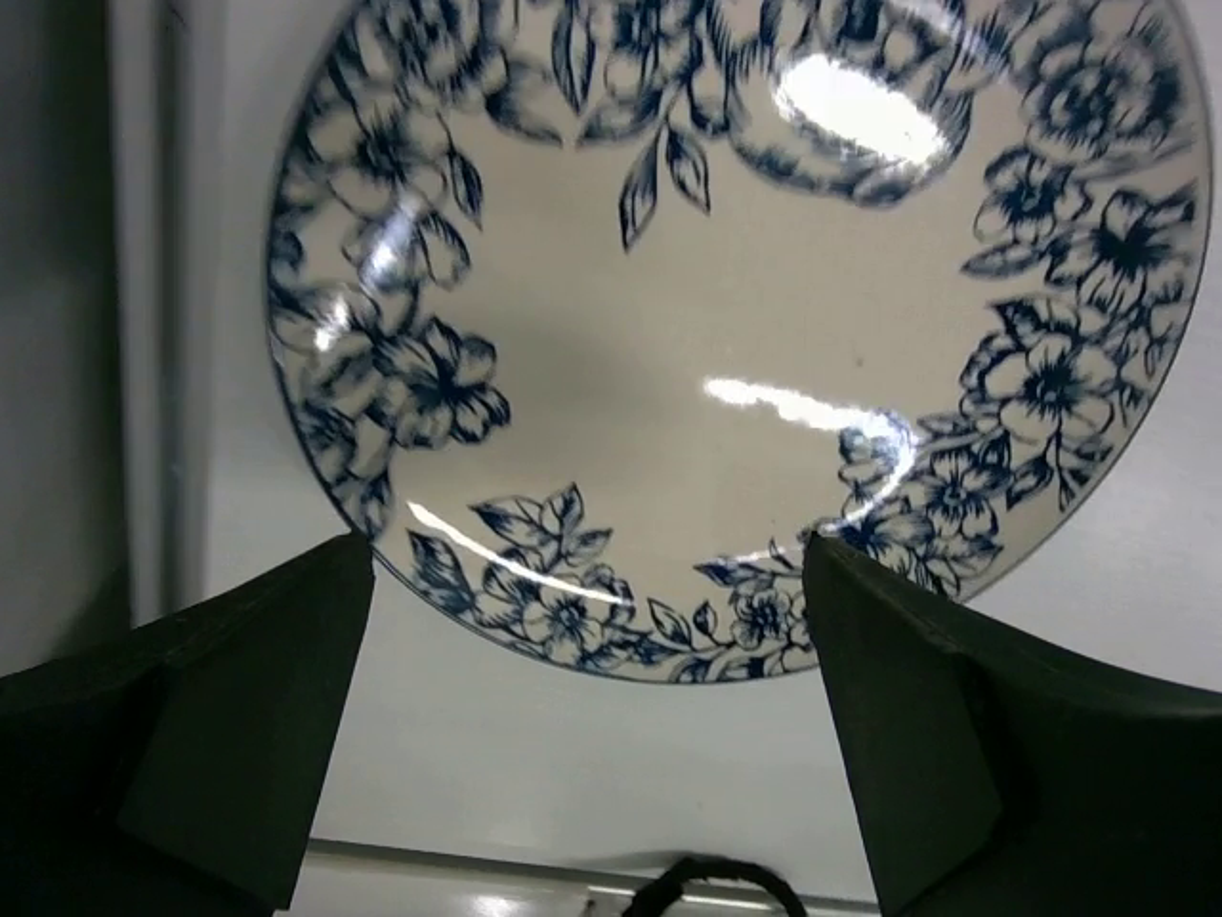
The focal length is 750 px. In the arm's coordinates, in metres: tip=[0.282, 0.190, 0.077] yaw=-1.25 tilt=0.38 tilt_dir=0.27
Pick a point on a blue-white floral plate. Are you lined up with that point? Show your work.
Blue-white floral plate: at (655, 287)
Spot straight below the gripper: (587, 422)
Gap right in the image ≈ 0.018 m
Gap up in the image ≈ 0.037 m
Image right, in the arm's axes = (cos(yaw), sin(yaw)) = (cos(-1.25), sin(-1.25)) = (0.315, -0.949)
Image up, in the arm's axes = (-sin(yaw), cos(yaw)) = (0.949, 0.315)
Move = gap right × image right + gap up × image up = 0.018 × (0.315, -0.949) + 0.037 × (0.949, 0.315) = (0.041, -0.005) m
New position = tip + move = (0.282, 0.190) + (0.041, -0.005) = (0.323, 0.185) m
Length of the move = √(0.041² + (-0.005)²) = 0.041 m
Lined up (within 0.02 m)? 0.041 ≥ 0.02, so no
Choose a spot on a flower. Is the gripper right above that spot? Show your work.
Flower: at (1033, 195)
Spot straight below the gripper: (587, 422)
Gap right in the image ≈ 0.107 m
Gap up in the image ≈ 0.059 m
Image right, in the arm's axes = (cos(yaw), sin(yaw)) = (cos(-1.25), sin(-1.25)) = (0.315, -0.949)
Image up, in the arm's axes = (-sin(yaw), cos(yaw)) = (0.949, 0.315)
Move = gap right × image right + gap up × image up = 0.107 × (0.315, -0.949) + 0.059 × (0.949, 0.315) = (0.090, -0.083) m
New position = tip + move = (0.282, 0.190) + (0.090, -0.083) = (0.372, 0.107) m
Length of the move = √(0.090² + (-0.083)²) = 0.122 m
Lined up (within 0.02 m)? 0.122 ≥ 0.02, so no
